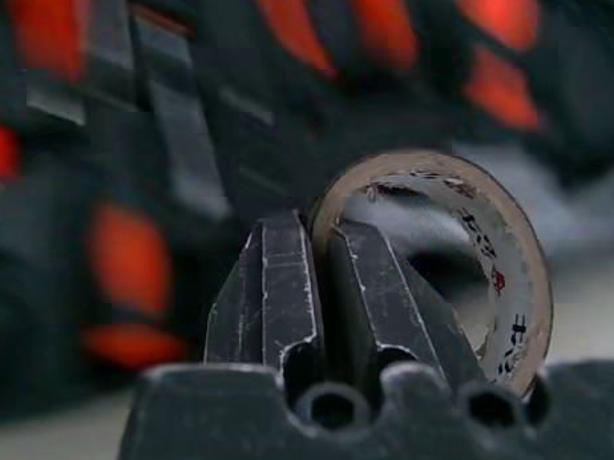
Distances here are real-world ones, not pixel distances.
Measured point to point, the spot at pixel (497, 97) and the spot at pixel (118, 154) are 13.1 cm apart.
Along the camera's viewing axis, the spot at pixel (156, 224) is 17.1 cm out.
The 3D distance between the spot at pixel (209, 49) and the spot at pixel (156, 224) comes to 7.1 cm.
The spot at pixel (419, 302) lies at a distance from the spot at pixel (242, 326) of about 2.4 cm.
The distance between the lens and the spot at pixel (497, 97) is 18.3 cm.
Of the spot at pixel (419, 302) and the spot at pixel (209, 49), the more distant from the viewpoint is the spot at pixel (209, 49).
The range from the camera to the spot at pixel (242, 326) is 6.9 cm.
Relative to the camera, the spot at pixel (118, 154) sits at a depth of 17.8 cm.
